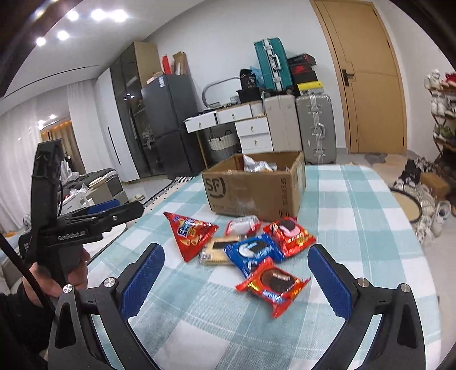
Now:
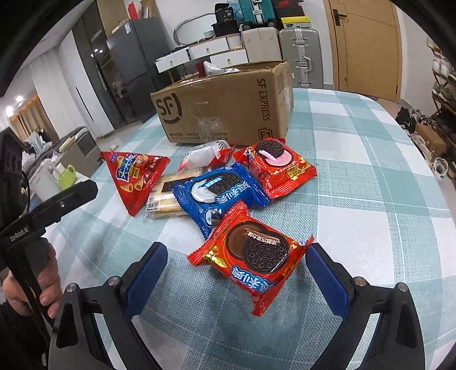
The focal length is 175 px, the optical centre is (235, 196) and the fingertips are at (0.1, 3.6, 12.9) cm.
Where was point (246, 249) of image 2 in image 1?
[271, 281]
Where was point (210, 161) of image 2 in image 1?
[247, 231]
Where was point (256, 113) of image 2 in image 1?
[278, 199]
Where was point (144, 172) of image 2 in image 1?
[199, 233]
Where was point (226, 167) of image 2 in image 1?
[258, 236]
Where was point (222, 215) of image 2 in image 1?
[257, 264]
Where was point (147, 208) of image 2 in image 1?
[202, 258]
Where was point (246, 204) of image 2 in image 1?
[272, 259]
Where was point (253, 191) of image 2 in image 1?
[275, 252]
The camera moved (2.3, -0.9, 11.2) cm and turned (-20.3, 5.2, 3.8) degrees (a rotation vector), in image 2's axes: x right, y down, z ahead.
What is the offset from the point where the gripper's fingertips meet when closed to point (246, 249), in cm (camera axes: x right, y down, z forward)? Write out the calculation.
Same point in image 1: (271, 281)
Lens distortion: too large to triangulate
Depth ≈ 11.5 cm
Right of the camera = (x − centre x) × depth ÷ focal length = (246 − 235) × 11.5 ÷ 175 = 0.7 cm
Down from the camera = (y − centre y) × depth ÷ focal length = (249 − 196) × 11.5 ÷ 175 = 3.5 cm
Offset = (right, down, depth) − fingertips = (0.7, 3.5, 11.5) − (0.1, 3.6, 12.9) = (0.6, -0.1, -1.4) cm
Is that point where the fingertips would close? yes
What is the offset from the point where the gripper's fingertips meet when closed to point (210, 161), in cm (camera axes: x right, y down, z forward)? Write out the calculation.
Same point in image 1: (247, 231)
Lens distortion: small
Without the rotation = (247, 231) rotated by (20.3, -5.2, -3.8) degrees = (231, 168)
Disparity in x = 231 − 210 = 21 px
Pixels from centre = 231 − 235 = -4 px
Depth = (focal length × move right − pixels from centre × move ahead) ÷ disparity = (175 × 2.3 − (-4) × 11.2) ÷ 21 = (402.5 − (-44.8)) ÷ 21 = 447.3 ÷ 21 = 21.3 cm
Right of the camera ≈ -3.1 cm
Down from the camera ≈ -4.4 cm
Offset = (right, down, depth) − fingertips = (-3.1, -4.4, 21.3) − (0.1, 3.6, 12.9) = (-3.2, -8.0, 8.4) cm
Is that point where the fingertips would close? no
